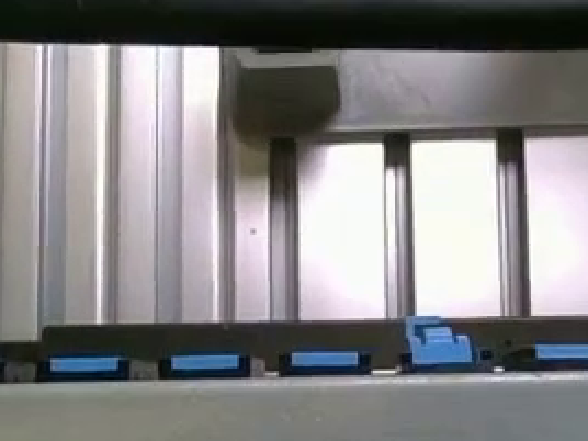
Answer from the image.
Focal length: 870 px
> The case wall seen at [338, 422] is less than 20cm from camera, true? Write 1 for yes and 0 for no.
1
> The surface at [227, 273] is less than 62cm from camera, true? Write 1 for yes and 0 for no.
1
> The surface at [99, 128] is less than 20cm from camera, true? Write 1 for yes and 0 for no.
0
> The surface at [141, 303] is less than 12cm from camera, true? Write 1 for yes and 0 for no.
0
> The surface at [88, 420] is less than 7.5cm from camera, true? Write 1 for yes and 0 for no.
0
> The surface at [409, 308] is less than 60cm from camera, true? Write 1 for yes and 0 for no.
1
